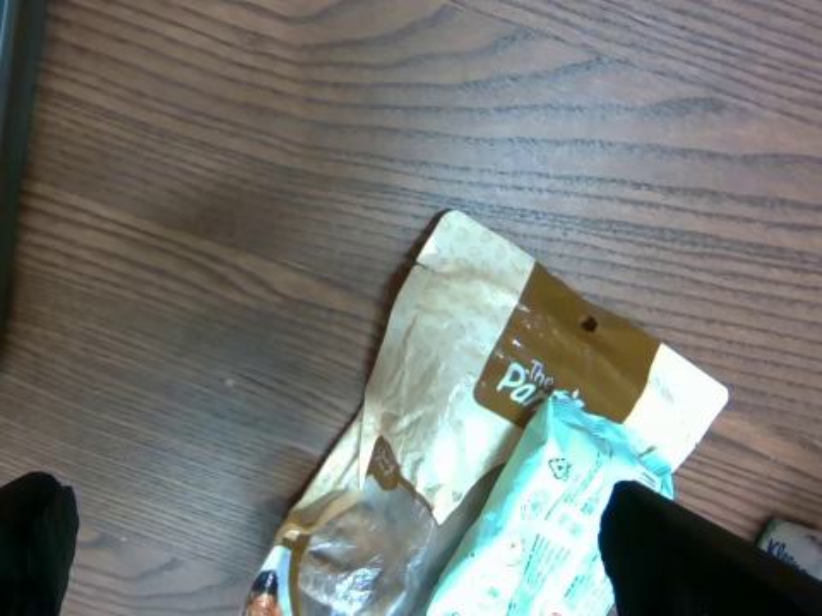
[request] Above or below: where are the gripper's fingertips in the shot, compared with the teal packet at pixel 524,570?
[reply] In the shot, the gripper's fingertips are above the teal packet at pixel 524,570.
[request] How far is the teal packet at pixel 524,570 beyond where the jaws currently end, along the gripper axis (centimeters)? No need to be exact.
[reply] Roughly 8 centimeters ahead of the tips.
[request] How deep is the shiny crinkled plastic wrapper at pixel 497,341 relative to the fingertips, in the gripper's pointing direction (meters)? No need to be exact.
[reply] 0.12 meters or so.
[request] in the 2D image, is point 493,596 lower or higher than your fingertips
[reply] Point 493,596 is lower in the 2D image.
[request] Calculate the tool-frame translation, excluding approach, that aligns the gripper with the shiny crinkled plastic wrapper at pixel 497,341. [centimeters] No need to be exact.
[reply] Go 7 centimeters right and 4 centimeters down.
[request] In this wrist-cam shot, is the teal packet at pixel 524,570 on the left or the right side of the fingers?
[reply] Right!
